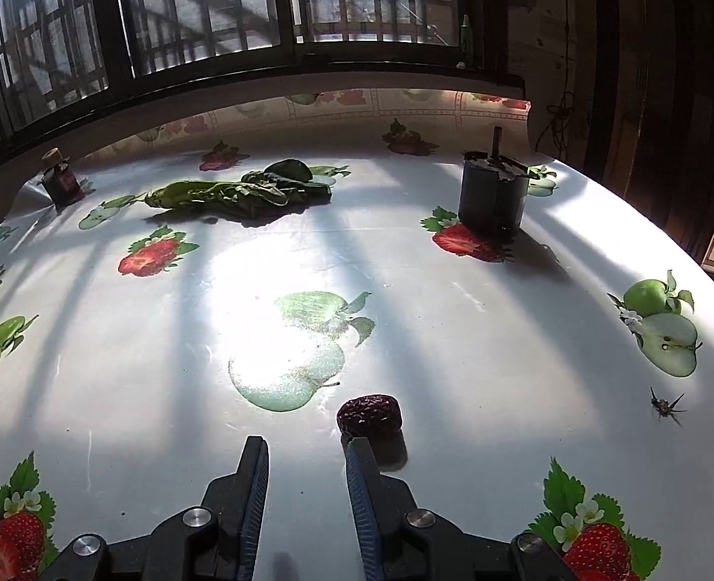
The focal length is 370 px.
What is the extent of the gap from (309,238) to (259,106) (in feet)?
1.071

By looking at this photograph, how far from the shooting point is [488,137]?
1.628 ft

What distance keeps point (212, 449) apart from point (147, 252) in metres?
0.213

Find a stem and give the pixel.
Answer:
(496, 142)

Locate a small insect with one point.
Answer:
(666, 405)

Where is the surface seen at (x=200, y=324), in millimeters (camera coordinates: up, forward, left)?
(-19, 205, 93)

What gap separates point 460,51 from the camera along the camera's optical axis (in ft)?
3.405

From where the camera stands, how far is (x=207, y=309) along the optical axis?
0.216 meters

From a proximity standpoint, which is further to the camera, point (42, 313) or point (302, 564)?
point (42, 313)

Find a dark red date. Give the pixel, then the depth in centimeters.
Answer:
[369,414], 14.2 centimeters

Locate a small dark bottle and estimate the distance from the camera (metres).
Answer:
(60, 180), 0.435 metres

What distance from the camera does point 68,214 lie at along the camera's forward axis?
15.83 inches

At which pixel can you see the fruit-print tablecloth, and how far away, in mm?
(429, 321), 208 mm

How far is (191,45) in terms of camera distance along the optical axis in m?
0.991

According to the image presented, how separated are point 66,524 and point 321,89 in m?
1.174

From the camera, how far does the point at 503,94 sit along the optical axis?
3.449 ft

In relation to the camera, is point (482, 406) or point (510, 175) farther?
point (510, 175)

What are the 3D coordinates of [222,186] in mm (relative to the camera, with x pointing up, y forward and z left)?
(105, 332, 126)

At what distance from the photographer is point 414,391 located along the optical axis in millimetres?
168

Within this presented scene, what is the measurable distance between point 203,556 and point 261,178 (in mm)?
326

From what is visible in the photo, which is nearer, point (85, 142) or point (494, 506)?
point (494, 506)

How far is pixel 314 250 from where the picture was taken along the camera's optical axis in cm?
27.1
